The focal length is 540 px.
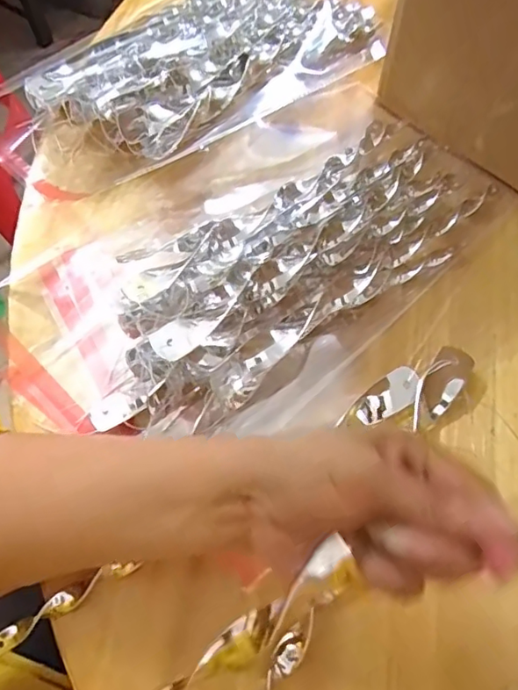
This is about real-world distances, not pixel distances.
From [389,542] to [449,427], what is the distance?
0.176 m

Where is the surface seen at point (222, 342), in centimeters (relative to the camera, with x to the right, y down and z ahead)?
(-2.5, -0.2, 37.0)

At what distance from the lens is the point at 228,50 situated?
1.617 feet

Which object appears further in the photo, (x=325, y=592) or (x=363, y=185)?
(x=363, y=185)

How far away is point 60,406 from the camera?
0.367 meters

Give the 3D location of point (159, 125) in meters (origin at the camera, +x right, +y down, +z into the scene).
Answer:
(-0.080, -0.177, 0.431)

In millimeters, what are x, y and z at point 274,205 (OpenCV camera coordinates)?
(11, -101, 389)

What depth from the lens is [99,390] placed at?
1.208ft

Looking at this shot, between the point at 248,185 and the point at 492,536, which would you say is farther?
the point at 248,185

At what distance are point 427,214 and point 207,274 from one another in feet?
0.594

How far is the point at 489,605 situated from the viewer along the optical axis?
315mm

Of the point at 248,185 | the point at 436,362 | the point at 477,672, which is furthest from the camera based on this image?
the point at 248,185

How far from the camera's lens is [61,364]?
374 millimetres

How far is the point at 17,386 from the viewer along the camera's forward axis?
0.375m

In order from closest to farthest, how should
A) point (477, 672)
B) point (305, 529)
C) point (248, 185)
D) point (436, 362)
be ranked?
point (305, 529), point (477, 672), point (436, 362), point (248, 185)

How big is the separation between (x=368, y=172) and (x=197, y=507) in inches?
12.06

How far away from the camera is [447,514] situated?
197 millimetres

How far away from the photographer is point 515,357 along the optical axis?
1.259 ft

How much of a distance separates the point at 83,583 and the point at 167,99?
0.352 m

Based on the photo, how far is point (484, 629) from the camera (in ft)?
1.022

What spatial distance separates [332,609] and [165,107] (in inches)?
14.91

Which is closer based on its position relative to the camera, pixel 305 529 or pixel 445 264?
pixel 305 529

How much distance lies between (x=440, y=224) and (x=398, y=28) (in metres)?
0.166
